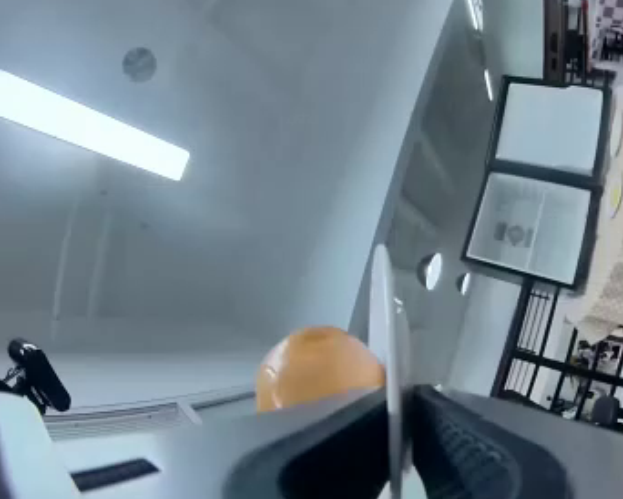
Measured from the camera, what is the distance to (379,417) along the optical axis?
8.4cm

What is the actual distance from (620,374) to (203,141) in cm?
376.1

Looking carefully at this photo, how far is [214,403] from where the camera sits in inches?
64.02

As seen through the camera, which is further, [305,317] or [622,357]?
[305,317]

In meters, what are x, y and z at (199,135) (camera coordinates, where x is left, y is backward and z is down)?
(1.072, -2.531, -1.020)

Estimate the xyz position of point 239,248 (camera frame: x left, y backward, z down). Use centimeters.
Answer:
(78.0, -311.2, -1.0)

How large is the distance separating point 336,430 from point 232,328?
300.2 cm

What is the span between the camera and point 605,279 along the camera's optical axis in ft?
1.570

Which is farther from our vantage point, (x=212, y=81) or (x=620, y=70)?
(x=212, y=81)

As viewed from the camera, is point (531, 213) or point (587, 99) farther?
point (531, 213)

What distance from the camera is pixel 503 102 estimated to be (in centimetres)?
84.2

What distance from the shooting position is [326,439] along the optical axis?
0.067m

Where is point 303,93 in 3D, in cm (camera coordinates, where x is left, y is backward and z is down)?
(18.3, -310.8, -182.7)

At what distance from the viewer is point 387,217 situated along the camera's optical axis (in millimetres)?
2210

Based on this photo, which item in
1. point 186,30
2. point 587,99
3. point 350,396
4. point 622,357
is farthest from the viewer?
point 186,30

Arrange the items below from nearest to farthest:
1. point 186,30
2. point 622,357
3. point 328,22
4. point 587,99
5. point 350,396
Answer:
point 350,396 < point 587,99 < point 622,357 < point 186,30 < point 328,22

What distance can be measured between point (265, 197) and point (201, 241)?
0.800 meters

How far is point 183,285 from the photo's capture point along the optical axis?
2.750 m

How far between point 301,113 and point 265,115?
1.356 feet

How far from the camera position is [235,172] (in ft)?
9.438

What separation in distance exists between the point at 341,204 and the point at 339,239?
31.5cm

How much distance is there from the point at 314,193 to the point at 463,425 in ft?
8.772

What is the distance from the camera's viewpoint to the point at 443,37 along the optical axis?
213.7 centimetres
